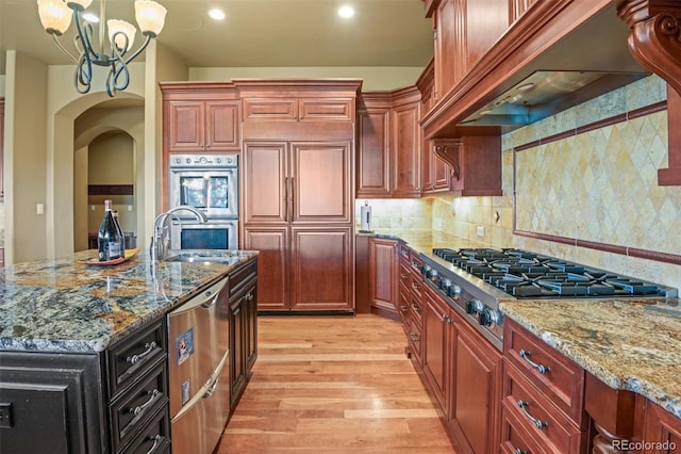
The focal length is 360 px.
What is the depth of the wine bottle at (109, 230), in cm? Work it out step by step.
Edges: (109, 199), (109, 261)
Actual span ≈ 34.1 cm
Span in pixels = 261 - 199 = 62 px
Distance = focal length · actual span / span in pixels = 360 · 34.1 / 62 = 198.0 cm
